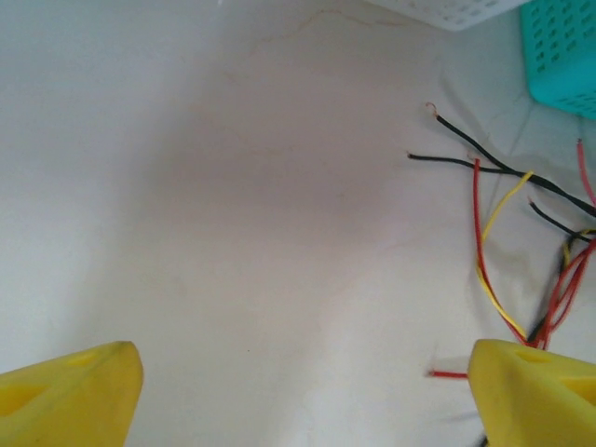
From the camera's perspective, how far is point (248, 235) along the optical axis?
20.2 cm

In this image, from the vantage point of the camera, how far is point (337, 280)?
21.7cm

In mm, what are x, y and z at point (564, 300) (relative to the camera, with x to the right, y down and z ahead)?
(206, 60, 280)

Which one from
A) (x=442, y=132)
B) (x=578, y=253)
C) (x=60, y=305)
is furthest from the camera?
(x=578, y=253)

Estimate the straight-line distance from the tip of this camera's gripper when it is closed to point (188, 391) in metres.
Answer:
0.11

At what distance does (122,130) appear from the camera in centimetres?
18.8

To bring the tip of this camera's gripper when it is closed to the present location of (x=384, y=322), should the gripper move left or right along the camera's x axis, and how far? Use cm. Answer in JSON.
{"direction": "right", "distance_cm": 5.1}

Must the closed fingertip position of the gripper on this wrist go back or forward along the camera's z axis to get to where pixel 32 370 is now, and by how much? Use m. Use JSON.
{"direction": "back", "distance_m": 0.018}

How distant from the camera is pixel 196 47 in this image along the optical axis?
0.21 m

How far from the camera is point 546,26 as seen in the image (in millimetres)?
289

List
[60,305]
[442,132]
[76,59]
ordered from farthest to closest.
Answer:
[442,132], [76,59], [60,305]

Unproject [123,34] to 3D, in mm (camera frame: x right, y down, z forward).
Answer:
(-95, -102, 196)

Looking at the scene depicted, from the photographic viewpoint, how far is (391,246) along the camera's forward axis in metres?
0.23

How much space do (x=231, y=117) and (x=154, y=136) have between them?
0.04 meters

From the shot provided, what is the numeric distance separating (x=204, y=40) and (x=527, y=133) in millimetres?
262

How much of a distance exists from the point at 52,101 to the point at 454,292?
259 millimetres

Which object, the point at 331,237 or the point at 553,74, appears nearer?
the point at 331,237

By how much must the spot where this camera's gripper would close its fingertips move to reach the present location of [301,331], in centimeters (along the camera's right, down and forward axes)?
(0.0, 2.5, 11.0)

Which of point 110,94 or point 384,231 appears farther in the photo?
point 384,231

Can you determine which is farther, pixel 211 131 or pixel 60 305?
pixel 211 131

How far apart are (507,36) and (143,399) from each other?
1.240 ft

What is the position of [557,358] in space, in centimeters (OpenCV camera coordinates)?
(5.6, 2.9, 7.8)

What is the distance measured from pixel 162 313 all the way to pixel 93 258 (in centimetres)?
4.2

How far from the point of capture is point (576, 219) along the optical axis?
30.5 cm

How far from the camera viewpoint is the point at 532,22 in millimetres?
304

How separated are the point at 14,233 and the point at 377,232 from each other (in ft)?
0.63

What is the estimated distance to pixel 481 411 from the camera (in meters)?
0.09
